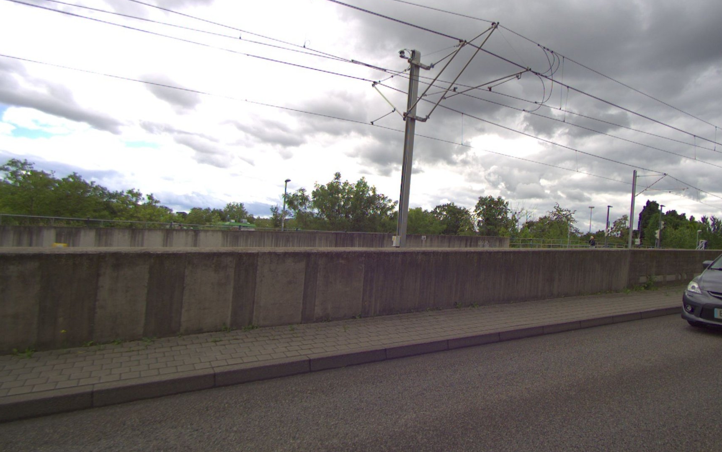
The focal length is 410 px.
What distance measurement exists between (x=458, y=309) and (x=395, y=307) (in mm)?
1152

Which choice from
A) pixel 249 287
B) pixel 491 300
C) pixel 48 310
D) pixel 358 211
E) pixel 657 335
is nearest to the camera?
pixel 48 310

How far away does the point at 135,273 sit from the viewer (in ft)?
16.2

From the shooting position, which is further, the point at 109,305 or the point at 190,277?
the point at 190,277

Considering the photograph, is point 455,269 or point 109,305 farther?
point 455,269

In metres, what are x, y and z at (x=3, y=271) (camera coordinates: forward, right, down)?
(4.35, -3.66, 0.45)

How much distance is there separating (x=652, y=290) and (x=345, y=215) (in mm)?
19962

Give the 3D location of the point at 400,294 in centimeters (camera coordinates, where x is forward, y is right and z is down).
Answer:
(691, 68, 111)

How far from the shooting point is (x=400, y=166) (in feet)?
46.0

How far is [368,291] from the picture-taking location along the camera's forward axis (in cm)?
654

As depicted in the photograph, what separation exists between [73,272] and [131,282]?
56cm

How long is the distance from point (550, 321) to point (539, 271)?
2.28 metres

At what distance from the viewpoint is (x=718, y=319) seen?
25.1ft

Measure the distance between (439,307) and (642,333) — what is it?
3281mm

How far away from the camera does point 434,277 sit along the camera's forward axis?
7.28 meters

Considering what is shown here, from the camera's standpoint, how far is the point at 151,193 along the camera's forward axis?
37539mm

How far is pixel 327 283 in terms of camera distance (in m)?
6.20

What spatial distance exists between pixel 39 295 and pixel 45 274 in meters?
0.21

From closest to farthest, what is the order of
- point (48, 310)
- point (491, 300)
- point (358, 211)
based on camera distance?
point (48, 310)
point (491, 300)
point (358, 211)

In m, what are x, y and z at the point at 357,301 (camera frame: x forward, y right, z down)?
(6.48, -0.05, 1.15)

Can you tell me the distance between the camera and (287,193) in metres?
28.5

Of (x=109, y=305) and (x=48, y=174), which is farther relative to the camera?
(x=48, y=174)

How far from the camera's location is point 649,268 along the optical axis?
37.1ft
